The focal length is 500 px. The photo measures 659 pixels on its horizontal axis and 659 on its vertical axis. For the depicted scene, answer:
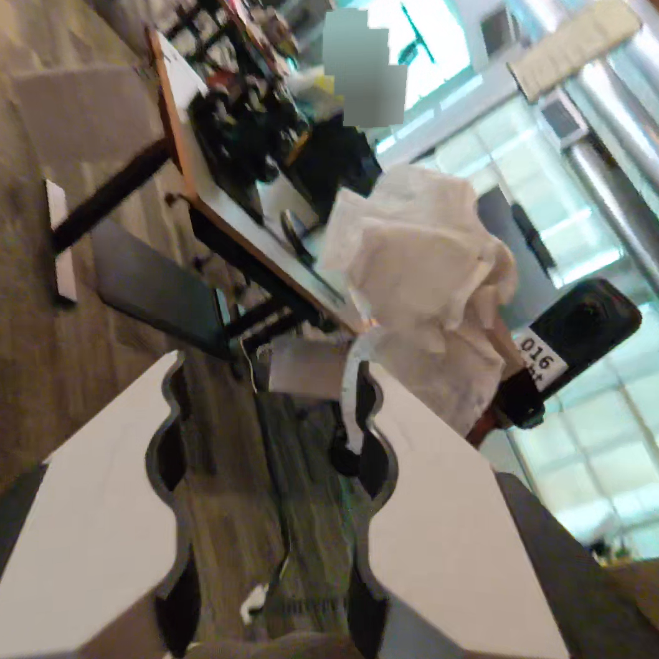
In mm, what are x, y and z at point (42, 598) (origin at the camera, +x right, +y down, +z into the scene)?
(-40, 37, 60)

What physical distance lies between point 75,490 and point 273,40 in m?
4.495

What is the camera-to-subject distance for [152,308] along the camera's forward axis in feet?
7.248

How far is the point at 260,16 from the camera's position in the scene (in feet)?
13.228

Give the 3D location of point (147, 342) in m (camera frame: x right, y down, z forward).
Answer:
(-0.776, 0.073, 2.077)

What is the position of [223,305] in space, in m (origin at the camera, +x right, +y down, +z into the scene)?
(-0.609, -0.107, 2.828)

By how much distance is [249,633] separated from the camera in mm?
1696

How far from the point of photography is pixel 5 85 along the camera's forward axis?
2101mm

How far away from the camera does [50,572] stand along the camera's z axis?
64 mm

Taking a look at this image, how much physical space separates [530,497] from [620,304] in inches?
11.21

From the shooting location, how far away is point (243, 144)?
5.593 ft

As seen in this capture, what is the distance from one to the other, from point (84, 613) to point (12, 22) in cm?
306.1

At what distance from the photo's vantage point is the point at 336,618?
225.8 cm

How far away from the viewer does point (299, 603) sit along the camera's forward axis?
6.772ft

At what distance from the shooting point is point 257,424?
2.541 meters
